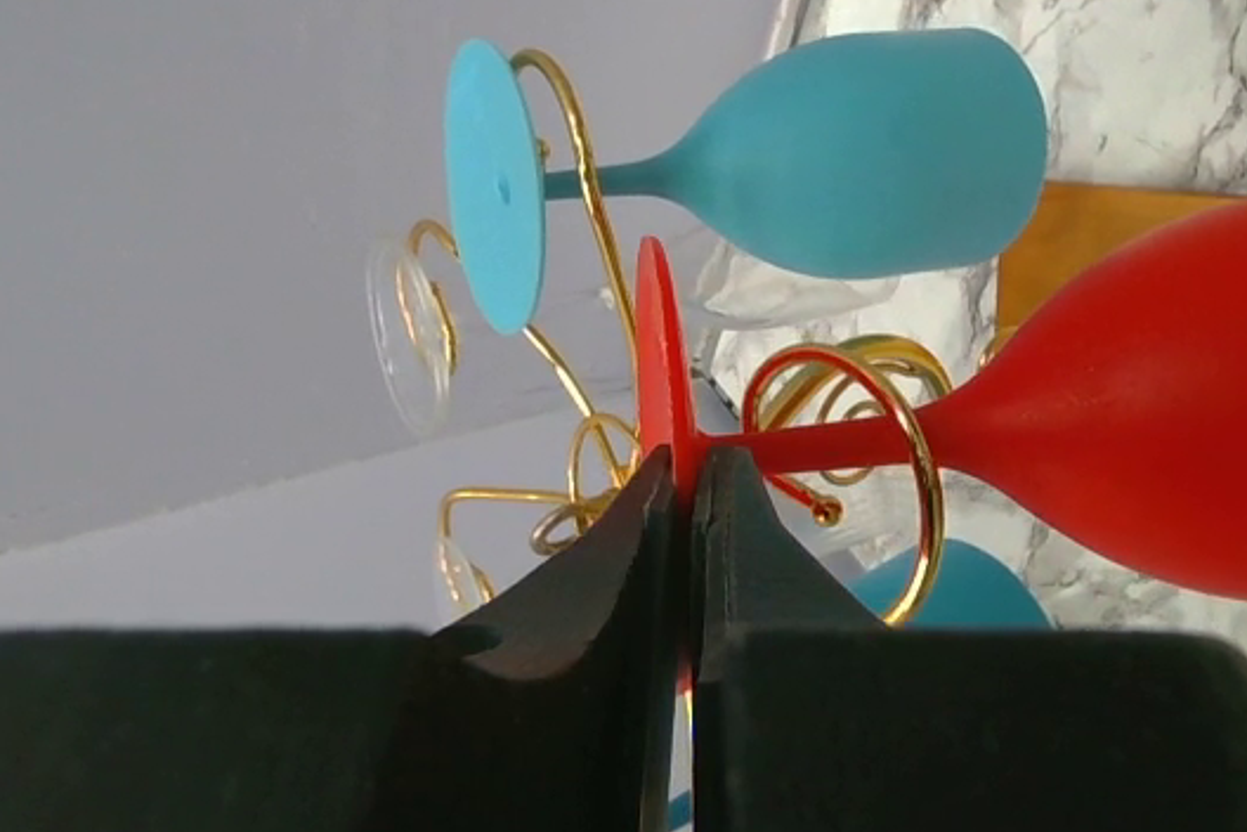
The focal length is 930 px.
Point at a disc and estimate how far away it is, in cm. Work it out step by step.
Pixel: (494, 195)
Edge pixels: (482, 40), (507, 332)
Span in the image = sqrt((507 - 482)^2 + (332 - 40)^2) = 293 px
True span: about 7.4 cm
Distance from the camera = focal length * true span / span in the image = 930 * 7.4 / 293 = 23.5 cm
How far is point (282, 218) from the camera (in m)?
0.556
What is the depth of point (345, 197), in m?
0.572
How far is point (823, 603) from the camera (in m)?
0.083
